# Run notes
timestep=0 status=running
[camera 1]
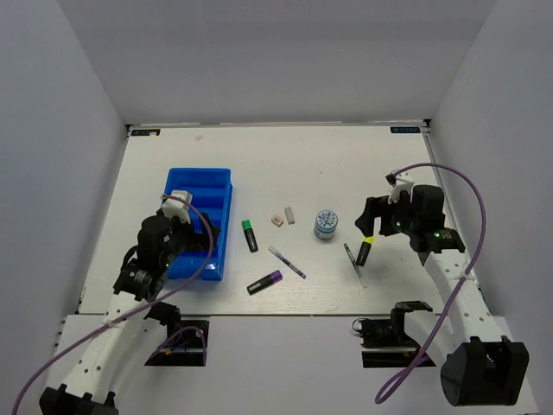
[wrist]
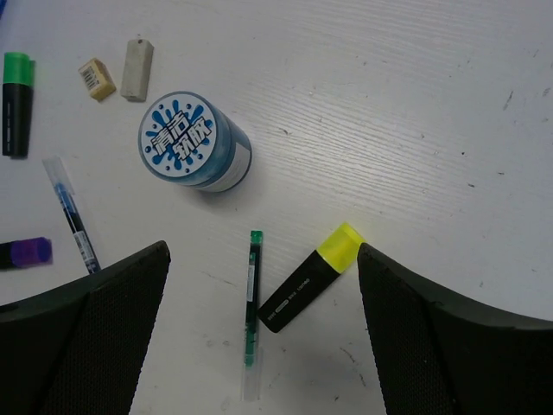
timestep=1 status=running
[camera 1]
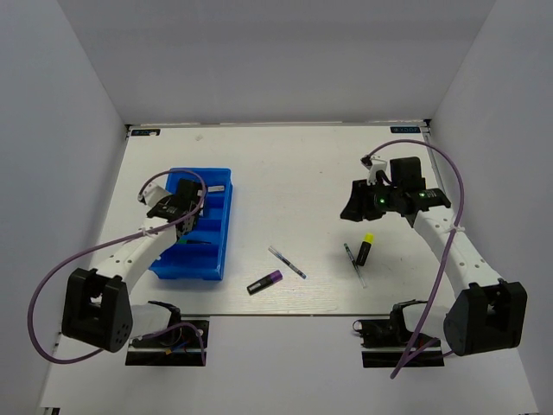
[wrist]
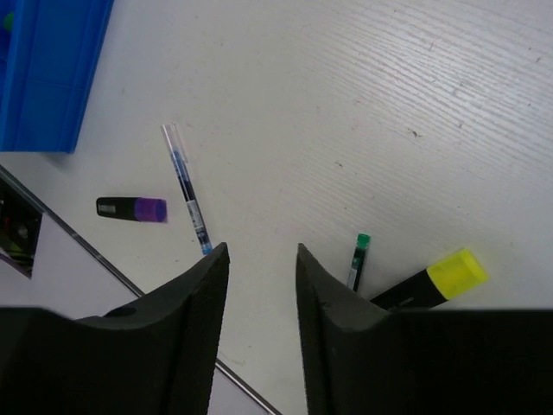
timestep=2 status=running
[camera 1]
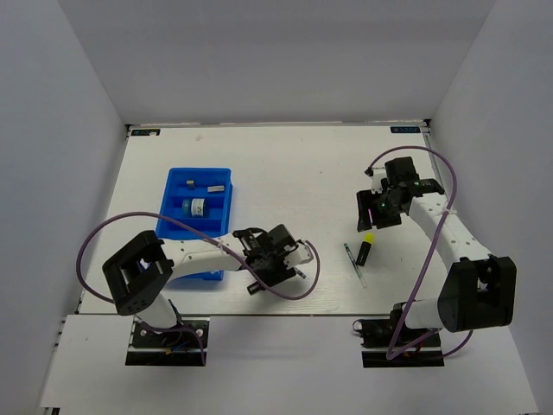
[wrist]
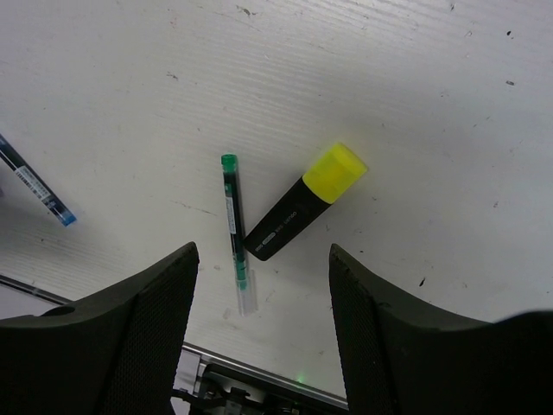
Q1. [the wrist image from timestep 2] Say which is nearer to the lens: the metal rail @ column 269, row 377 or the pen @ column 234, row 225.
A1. The pen

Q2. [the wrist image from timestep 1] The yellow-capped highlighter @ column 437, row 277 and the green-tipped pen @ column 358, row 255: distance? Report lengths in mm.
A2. 60 millimeters

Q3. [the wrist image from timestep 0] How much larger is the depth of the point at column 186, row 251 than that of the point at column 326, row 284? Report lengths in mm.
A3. 40 millimeters

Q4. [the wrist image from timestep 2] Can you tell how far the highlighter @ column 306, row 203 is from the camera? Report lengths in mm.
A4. 222 millimeters

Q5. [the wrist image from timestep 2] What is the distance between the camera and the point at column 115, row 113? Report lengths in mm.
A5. 237 millimeters

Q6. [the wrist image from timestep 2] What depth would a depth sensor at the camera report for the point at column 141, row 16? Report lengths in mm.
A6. 203 millimeters

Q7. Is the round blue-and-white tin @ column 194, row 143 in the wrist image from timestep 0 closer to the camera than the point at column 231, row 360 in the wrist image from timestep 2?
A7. Yes

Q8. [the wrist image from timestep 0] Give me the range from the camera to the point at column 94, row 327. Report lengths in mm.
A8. 89 millimeters

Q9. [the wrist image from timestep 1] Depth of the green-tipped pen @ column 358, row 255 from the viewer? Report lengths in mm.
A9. 277 millimeters

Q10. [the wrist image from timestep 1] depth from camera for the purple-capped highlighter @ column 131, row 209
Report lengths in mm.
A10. 374 millimeters

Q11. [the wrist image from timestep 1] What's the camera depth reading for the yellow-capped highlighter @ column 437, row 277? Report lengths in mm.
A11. 245 millimeters

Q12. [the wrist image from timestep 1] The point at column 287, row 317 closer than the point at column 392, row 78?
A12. No

